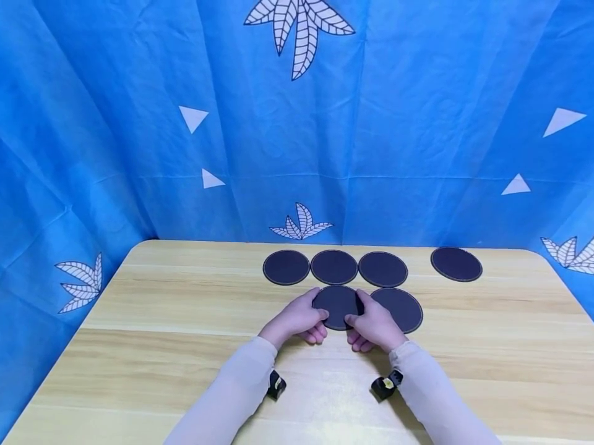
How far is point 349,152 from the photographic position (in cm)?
55.6

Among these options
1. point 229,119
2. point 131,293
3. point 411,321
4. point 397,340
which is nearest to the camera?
point 397,340

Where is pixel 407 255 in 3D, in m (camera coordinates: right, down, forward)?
(0.264, 0.089, 0.700)

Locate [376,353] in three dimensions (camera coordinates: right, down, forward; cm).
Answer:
(14.4, 26.4, 53.1)

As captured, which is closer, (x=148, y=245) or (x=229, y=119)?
(x=229, y=119)

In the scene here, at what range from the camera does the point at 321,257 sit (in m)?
0.708

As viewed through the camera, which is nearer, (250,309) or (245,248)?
(250,309)

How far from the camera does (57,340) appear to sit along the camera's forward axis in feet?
1.829

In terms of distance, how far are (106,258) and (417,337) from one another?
2.309 ft

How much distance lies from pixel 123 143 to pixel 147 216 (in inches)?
9.04

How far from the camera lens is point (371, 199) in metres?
0.632

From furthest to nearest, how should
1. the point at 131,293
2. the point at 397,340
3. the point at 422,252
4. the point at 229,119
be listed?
the point at 422,252
the point at 131,293
the point at 229,119
the point at 397,340

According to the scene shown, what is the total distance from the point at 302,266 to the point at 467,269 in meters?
0.376

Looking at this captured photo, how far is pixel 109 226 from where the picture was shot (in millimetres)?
683

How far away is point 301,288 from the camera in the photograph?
2.095 feet

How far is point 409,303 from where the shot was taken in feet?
1.985

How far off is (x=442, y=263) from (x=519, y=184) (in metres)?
0.237

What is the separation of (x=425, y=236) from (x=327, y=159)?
341mm

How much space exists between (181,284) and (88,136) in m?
0.379

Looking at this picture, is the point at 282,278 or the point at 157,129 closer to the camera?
the point at 157,129

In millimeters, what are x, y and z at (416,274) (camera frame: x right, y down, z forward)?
(269, 130, 658)

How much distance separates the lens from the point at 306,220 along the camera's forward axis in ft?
2.285

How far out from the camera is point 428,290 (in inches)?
24.71
